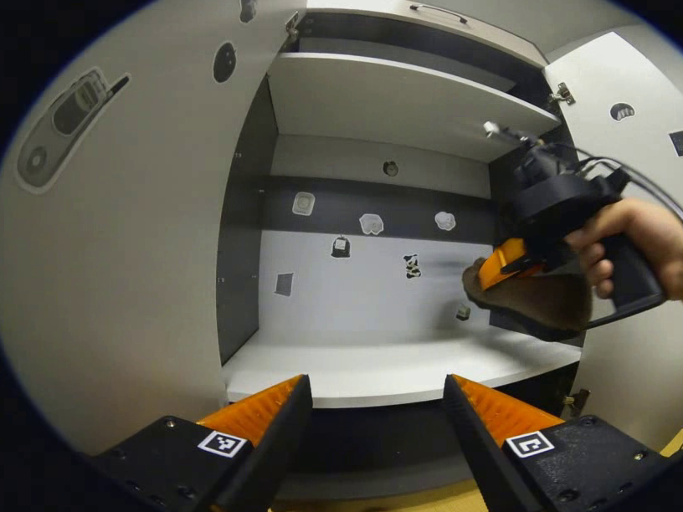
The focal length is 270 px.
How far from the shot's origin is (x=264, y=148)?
1.327 feet

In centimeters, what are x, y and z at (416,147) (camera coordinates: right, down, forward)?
(15.4, -26.8, 51.9)

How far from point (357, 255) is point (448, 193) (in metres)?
0.244

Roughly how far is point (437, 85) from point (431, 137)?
0.558 feet

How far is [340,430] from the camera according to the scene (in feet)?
1.233

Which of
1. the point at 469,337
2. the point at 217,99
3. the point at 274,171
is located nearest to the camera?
the point at 217,99

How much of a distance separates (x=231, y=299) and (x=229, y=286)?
0.021 metres

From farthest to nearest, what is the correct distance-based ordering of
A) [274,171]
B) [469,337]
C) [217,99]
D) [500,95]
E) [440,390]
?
[274,171], [469,337], [500,95], [440,390], [217,99]

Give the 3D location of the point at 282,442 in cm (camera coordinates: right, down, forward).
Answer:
(-3.0, 9.2, 9.0)

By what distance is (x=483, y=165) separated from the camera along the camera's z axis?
1.748ft

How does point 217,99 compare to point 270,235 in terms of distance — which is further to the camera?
point 270,235

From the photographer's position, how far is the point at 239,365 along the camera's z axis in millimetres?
275

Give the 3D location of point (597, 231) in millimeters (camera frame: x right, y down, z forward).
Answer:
(215, -27, 149)

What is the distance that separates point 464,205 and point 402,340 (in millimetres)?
346

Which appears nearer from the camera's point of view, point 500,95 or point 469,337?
point 500,95

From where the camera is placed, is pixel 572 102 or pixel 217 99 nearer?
pixel 217 99

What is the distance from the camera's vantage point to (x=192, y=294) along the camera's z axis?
166 mm

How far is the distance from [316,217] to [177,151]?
372 millimetres

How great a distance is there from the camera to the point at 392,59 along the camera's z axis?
0.407 metres

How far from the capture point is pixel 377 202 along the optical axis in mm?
503

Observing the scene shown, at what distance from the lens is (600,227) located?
14.6 cm

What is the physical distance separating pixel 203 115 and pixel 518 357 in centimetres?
45.0

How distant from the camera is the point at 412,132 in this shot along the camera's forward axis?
0.461 metres
